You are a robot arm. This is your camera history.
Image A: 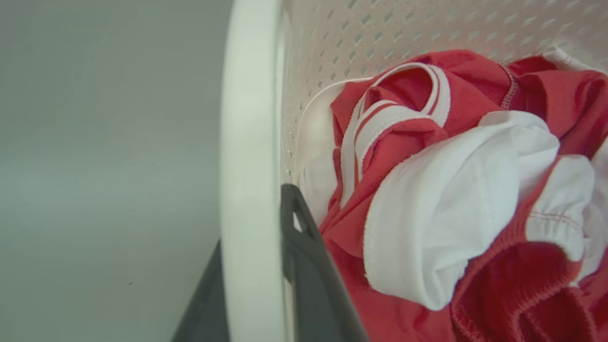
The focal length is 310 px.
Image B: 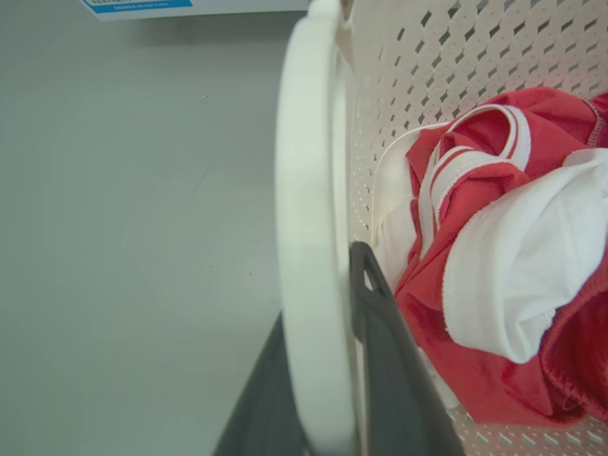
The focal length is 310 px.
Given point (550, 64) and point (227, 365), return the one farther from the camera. Point (227, 365).
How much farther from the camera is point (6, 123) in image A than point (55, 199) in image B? 0.043 metres.
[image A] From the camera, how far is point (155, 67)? Approximately 0.333 metres.
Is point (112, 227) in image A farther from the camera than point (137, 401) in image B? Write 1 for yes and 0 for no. 1
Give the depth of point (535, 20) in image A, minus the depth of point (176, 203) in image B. -0.046 metres.
